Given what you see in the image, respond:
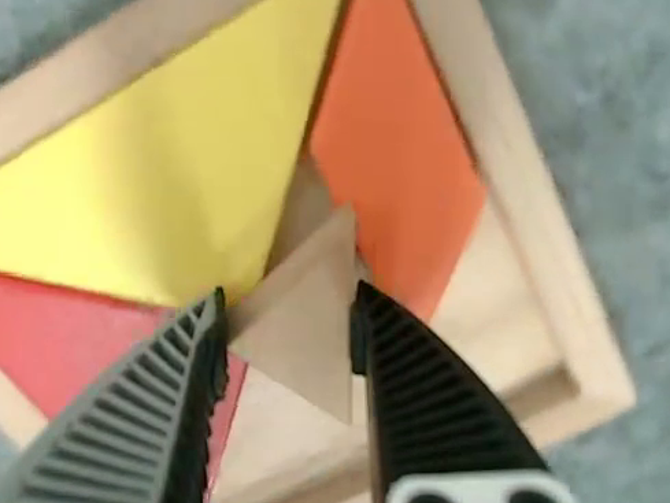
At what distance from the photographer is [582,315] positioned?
0.125 metres

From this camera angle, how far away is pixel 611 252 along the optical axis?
123 millimetres

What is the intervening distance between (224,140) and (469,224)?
0.048 metres

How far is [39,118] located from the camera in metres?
0.104

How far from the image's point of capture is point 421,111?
107mm

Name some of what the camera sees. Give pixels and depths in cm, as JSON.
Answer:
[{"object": "small tan triangle", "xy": [307, 346], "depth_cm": 12.2}, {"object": "red triangle", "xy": [33, 328], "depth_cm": 12.4}, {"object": "yellow triangle", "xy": [143, 176], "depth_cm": 11.0}, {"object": "square wooden tray", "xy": [514, 163], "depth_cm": 11.1}]

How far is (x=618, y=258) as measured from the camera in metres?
0.124

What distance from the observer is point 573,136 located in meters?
0.114

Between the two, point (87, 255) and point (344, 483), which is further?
point (344, 483)

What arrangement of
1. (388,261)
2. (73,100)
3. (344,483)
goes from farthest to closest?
(344,483) > (388,261) > (73,100)

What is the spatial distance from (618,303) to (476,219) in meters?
0.035

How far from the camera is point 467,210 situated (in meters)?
0.118

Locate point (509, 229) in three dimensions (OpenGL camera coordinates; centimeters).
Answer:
(3.2, 0.4, -11.9)

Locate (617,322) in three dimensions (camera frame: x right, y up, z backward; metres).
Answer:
(0.056, -0.014, -0.130)

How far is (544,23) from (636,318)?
62mm

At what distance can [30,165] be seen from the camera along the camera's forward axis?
0.108 meters

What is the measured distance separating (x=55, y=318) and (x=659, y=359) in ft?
0.402

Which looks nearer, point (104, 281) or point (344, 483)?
point (104, 281)
